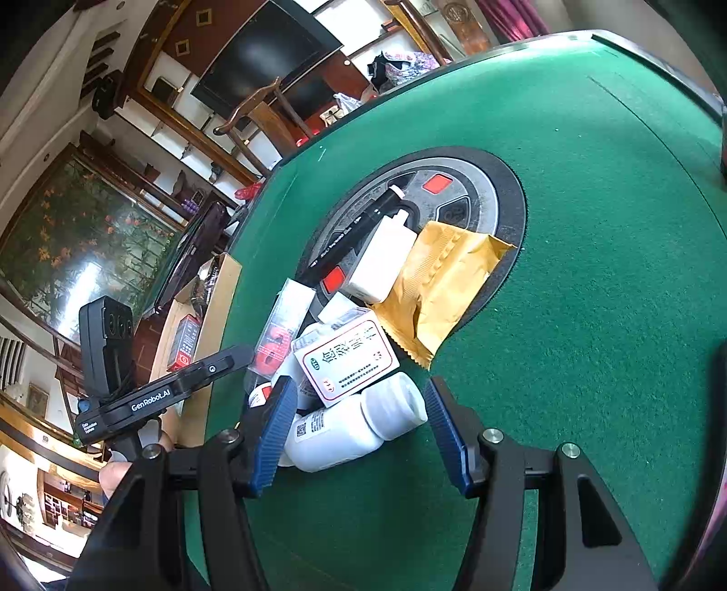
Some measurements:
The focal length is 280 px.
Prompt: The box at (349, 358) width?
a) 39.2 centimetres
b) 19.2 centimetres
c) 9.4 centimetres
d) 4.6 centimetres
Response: d

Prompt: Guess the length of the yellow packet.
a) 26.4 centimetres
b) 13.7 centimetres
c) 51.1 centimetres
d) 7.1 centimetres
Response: d

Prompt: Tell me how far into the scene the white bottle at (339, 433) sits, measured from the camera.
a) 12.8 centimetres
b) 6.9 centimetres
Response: a

